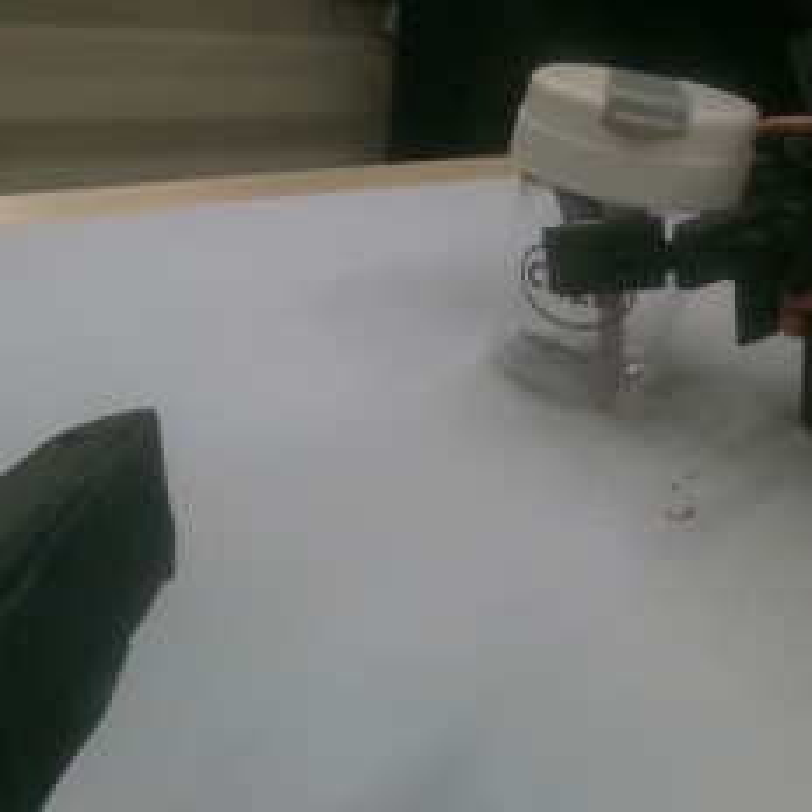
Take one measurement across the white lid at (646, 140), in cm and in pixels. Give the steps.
True span ~ 7.6 cm
Endpoints: (519, 120), (751, 158)
Span in the image = sqrt((751 - 519)**2 + (158 - 120)**2) = 235 px
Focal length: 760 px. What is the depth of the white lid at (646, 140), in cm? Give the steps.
Depth = focal length * true span / span in the image = 760 * 7.6 / 235 = 24.6 cm
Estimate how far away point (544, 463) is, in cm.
26.6
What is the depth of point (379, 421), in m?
0.27
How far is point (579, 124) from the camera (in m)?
0.24
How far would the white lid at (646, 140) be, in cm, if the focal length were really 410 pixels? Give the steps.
Depth = focal length * true span / span in the image = 410 * 7.6 / 235 = 13.3 cm
